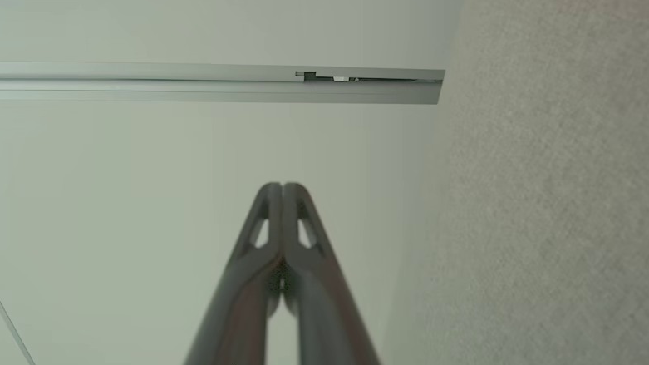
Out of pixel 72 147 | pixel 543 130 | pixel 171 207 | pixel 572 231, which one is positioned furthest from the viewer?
pixel 171 207

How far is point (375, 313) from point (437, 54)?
0.67m

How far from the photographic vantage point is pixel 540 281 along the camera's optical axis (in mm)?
230

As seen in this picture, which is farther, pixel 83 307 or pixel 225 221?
pixel 83 307

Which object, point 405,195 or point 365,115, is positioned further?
point 405,195

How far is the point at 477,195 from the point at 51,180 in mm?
811

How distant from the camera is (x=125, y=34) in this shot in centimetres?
62.3

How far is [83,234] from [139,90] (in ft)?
1.29

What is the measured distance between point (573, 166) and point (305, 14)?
20.19 inches

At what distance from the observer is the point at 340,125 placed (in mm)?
745

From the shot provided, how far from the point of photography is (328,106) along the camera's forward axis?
0.72m

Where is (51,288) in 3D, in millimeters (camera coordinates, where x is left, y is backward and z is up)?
(679, -954, -264)

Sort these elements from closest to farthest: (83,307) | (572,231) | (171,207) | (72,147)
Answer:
(572,231)
(72,147)
(171,207)
(83,307)

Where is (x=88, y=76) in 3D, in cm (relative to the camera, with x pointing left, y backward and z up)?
(40.7, -66.0, 18.3)

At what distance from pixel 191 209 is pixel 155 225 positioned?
0.09 metres

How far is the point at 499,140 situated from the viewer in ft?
0.90

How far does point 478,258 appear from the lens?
302 mm

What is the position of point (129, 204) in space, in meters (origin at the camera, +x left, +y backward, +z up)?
(0.408, -0.817, -0.046)

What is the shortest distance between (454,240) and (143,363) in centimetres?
115.2

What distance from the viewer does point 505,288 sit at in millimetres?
264

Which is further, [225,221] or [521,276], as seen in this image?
[225,221]

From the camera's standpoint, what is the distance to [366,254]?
95.1cm

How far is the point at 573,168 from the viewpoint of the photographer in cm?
20.5
